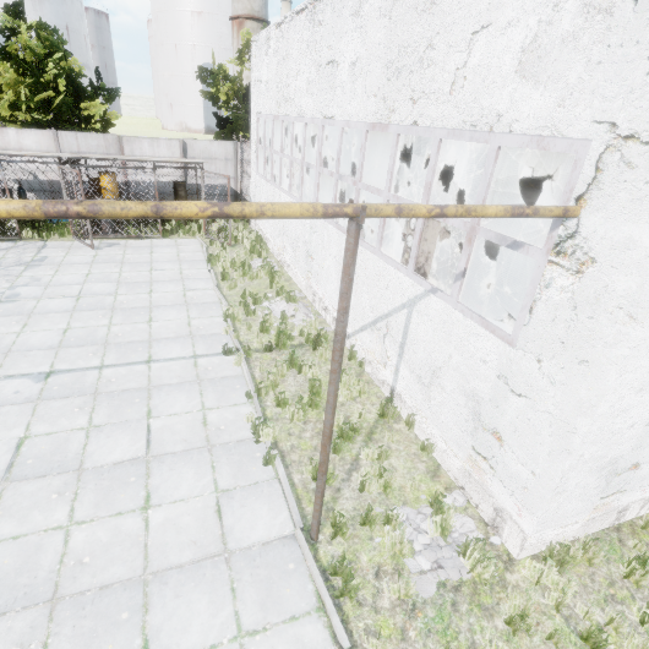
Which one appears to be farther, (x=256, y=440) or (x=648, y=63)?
(x=256, y=440)

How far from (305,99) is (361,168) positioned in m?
4.30

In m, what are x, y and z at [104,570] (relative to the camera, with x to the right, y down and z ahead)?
(-2.77, 3.09, 4.77)

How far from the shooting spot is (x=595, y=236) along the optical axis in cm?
418

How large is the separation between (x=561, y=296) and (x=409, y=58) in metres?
4.92

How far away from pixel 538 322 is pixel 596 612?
11.8ft

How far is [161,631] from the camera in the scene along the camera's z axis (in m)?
4.28

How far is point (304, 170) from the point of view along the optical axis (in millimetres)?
12413

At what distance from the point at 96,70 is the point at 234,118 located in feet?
23.5

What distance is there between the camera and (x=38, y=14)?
241ft

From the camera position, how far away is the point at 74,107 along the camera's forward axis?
19.5 m

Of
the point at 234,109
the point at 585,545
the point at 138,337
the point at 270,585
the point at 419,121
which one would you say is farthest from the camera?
the point at 234,109

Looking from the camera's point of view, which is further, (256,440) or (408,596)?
(256,440)

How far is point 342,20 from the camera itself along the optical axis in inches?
352

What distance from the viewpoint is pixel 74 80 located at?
19.9m

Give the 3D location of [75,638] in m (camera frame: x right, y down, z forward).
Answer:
(-2.73, 3.43, 4.12)

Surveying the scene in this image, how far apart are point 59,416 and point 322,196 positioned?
17.0 meters

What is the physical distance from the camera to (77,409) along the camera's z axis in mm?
7221

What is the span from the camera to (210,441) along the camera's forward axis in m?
6.86

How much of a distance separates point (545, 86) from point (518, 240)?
171cm

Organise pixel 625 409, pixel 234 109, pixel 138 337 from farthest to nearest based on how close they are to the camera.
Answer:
pixel 234 109, pixel 138 337, pixel 625 409

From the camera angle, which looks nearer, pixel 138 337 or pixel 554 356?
pixel 554 356

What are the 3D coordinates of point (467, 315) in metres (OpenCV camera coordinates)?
(2.16, -0.14, 6.07)
